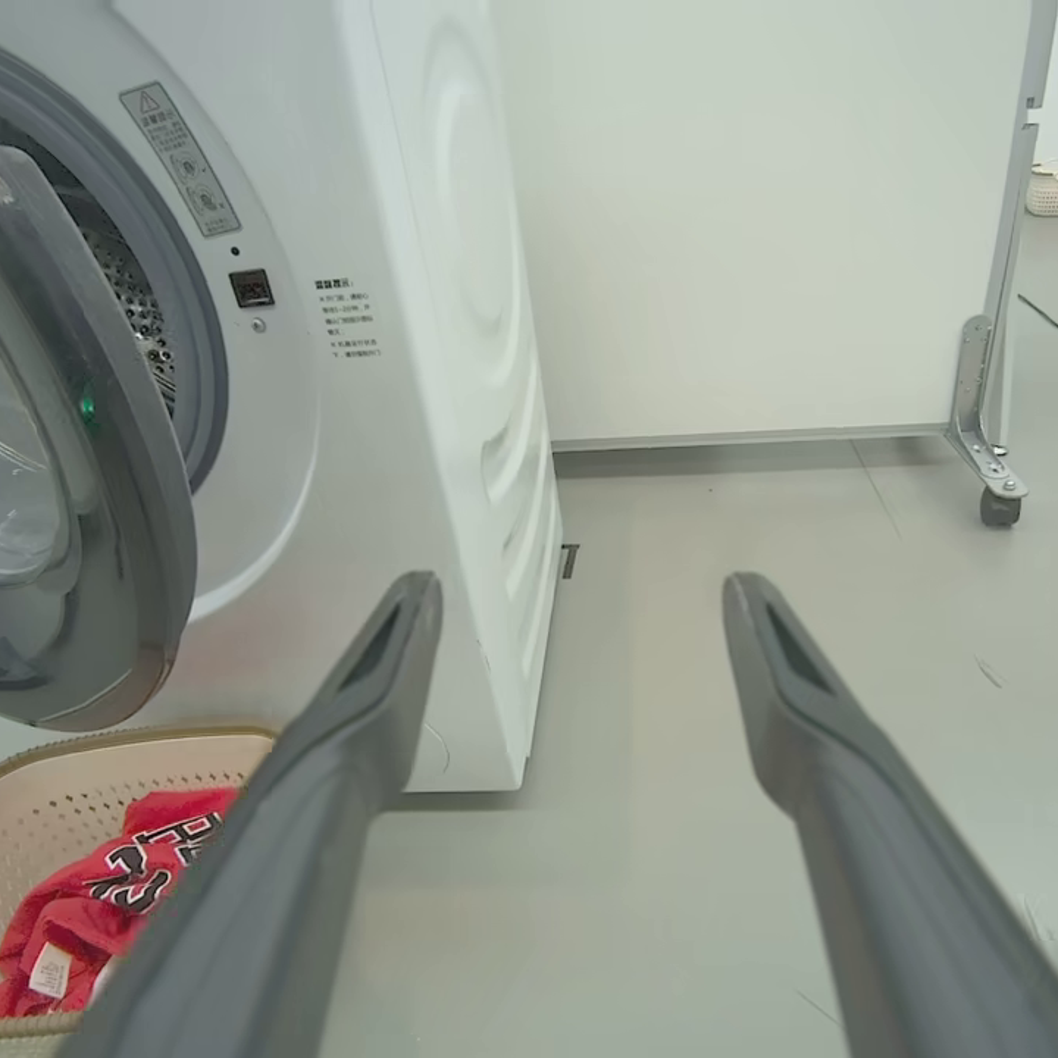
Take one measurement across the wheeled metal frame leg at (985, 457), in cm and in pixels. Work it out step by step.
Real span: about 27.0 cm
Endpoints: (961, 337), (1000, 525)
Apparent span = sqrt((1000 - 961)^2 + (525 - 337)^2) = 192 px
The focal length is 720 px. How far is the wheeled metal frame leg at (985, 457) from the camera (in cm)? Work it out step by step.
Depth = focal length * real span / apparent span = 720 * 27.0 / 192 = 101.2 cm
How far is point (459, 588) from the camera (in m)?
0.526
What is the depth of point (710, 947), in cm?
54.7
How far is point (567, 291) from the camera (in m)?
1.019
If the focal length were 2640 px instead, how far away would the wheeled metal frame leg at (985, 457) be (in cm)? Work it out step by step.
Depth = focal length * real span / apparent span = 2640 * 27.0 / 192 = 371.2 cm
